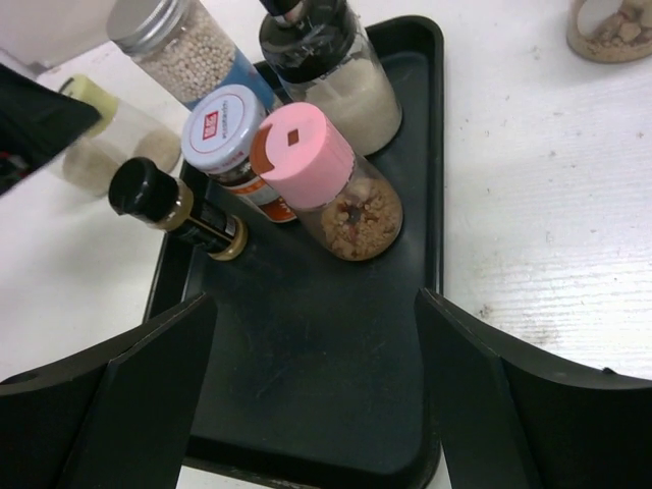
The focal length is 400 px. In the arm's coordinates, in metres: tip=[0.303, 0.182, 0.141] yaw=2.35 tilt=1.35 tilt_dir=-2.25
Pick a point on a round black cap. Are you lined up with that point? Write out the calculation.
Round black cap: at (144, 193)
Where the gripper would land if lowered straight down: (410, 355)
Gap right in the picture ≈ -0.130 m
Gap up in the picture ≈ 0.095 m
Picture right, in the arm's axes = (cos(yaw), sin(yaw)) = (cos(2.35), sin(2.35)) = (-0.703, 0.711)
Picture up, in the arm's axes = (-sin(yaw), cos(yaw)) = (-0.711, -0.703)
Move = gap right * picture right + gap up * picture up = -0.130 * (-0.703, 0.711) + 0.095 * (-0.711, -0.703) = (0.024, -0.159) m
New position = tip + move = (0.303, 0.182) + (0.024, -0.159) = (0.327, 0.023) m
Length of the move = sqrt(0.024^2 + (-0.159)^2) = 0.161 m
Lined up (within 0.02 m)? 0.161 >= 0.02, so no
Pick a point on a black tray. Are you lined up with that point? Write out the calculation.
Black tray: at (313, 399)
Where the gripper would land if lowered straight down: (410, 355)
Gap right in the picture ≈ -0.068 m
Gap up in the picture ≈ -0.022 m
Picture right, in the arm's axes = (cos(yaw), sin(yaw)) = (cos(2.35), sin(2.35)) = (-0.703, 0.711)
Picture up, in the arm's axes = (-sin(yaw), cos(yaw)) = (-0.711, -0.703)
Move = gap right * picture right + gap up * picture up = -0.068 * (-0.703, 0.711) + (-0.022) * (-0.711, -0.703) = (0.063, -0.033) m
New position = tip + move = (0.303, 0.182) + (0.063, -0.033) = (0.366, 0.149) m
Length of the move = sqrt(0.063^2 + (-0.033)^2) = 0.071 m
Lined up (within 0.02 m)? 0.071 >= 0.02, so no
